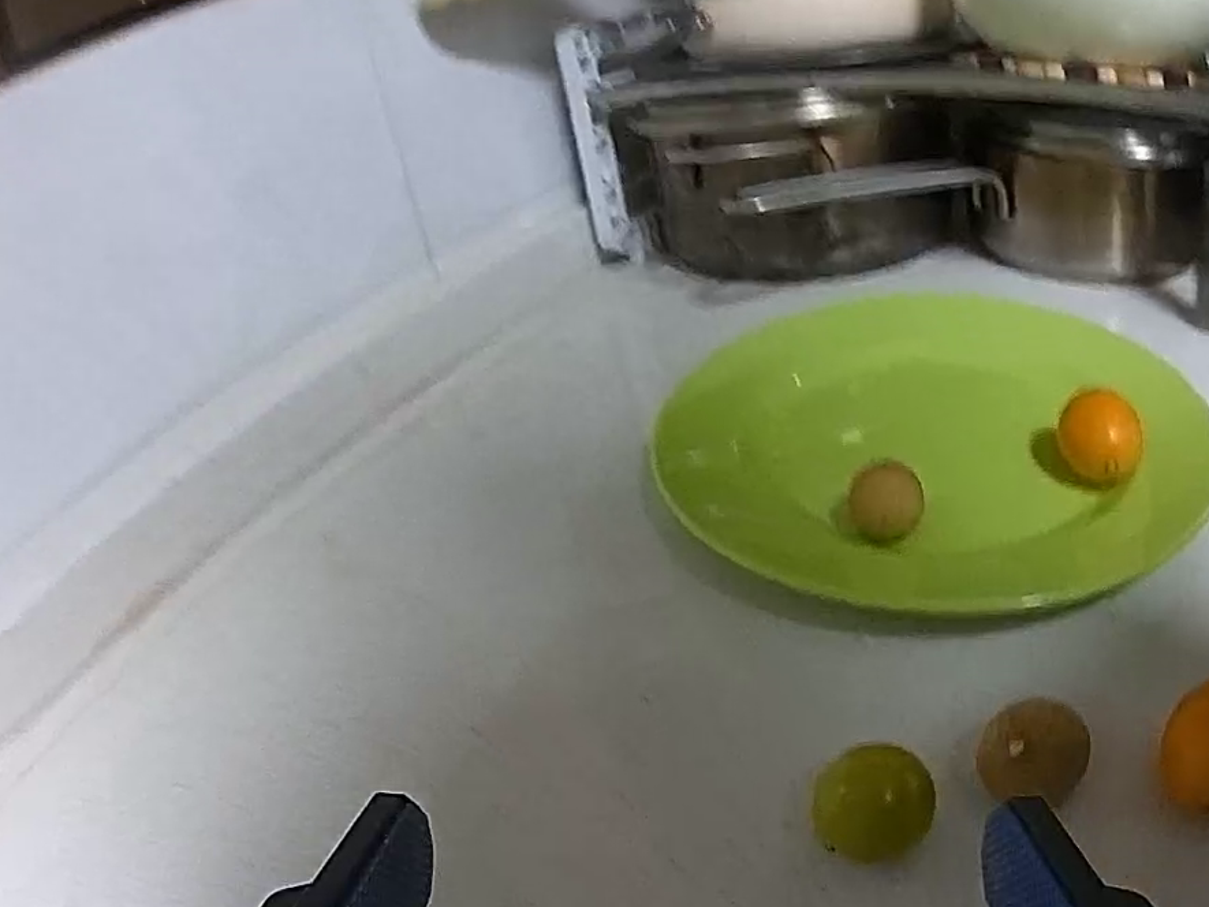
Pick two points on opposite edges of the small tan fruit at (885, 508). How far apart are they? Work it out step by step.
Actual span ≈ 2.7 cm
Edge pixels: (872, 465), (897, 543)
Apparent span = √((897 - 872)² + (543 - 465)²) = 82 px
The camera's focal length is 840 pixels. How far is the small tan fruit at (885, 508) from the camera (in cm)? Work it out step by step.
Depth = focal length × actual span / apparent span = 840 × 2.7 / 82 = 27.7 cm
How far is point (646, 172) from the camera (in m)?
0.511
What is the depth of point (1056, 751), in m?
0.187
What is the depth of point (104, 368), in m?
0.301
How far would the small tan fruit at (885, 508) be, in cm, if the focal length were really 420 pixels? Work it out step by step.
Depth = focal length × actual span / apparent span = 420 × 2.7 / 82 = 13.8 cm
